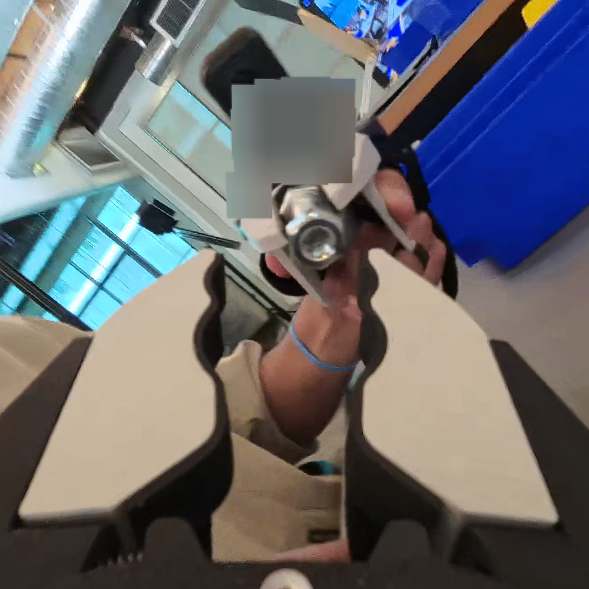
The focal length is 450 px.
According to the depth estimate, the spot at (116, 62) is 4325 mm from the camera.
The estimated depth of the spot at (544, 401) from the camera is 79 mm.
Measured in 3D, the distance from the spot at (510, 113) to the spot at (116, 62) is 4904 mm.
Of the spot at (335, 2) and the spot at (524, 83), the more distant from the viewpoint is the spot at (335, 2).
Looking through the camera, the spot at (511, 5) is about 700 mm away.
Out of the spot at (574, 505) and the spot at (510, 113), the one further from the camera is the spot at (510, 113).
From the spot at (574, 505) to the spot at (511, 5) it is 854 mm.
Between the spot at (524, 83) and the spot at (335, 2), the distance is 3681 mm.
